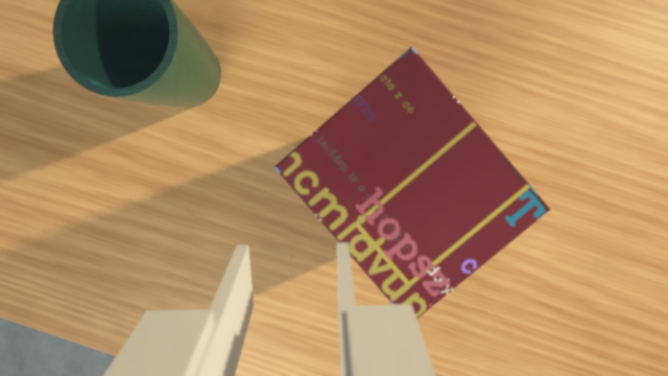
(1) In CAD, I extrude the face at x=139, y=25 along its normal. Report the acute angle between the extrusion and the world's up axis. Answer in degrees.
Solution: 85 degrees.
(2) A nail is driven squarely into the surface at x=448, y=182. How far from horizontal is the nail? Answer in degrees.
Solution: 90 degrees.
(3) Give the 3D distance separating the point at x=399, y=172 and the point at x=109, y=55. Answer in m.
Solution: 0.208 m.
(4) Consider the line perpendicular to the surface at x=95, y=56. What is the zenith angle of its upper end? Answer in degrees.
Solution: 87 degrees.
